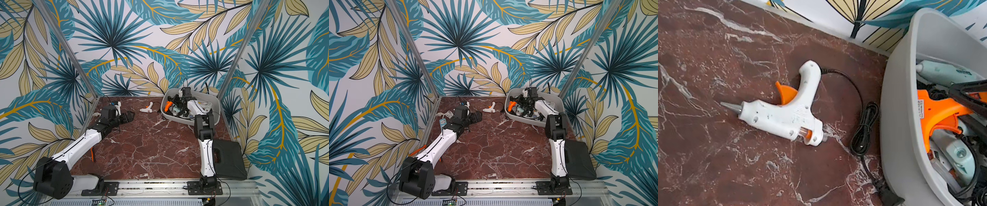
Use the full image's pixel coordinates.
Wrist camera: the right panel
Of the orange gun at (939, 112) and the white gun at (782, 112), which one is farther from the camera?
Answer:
orange gun
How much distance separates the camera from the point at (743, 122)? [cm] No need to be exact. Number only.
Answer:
32
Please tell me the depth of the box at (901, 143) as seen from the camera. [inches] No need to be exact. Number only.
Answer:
14
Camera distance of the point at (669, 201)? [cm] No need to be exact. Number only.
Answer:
24
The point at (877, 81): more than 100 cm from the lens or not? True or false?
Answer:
false
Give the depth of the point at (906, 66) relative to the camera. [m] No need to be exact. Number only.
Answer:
0.40
